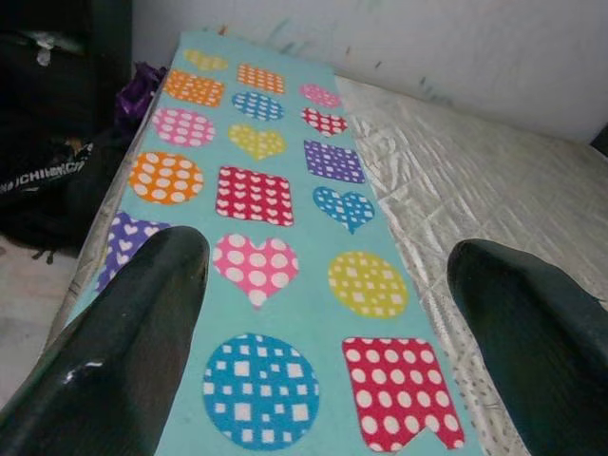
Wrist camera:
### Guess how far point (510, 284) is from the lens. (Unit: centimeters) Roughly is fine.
Point (510, 284) sits about 8 centimeters away.

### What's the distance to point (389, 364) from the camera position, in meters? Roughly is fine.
Its depth is about 0.51 meters.

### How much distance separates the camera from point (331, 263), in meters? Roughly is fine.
0.62 meters, roughly.

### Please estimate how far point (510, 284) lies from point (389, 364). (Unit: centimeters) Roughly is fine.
47 centimeters

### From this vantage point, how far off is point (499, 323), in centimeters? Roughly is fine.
8 centimeters, roughly.

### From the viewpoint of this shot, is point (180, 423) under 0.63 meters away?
Yes

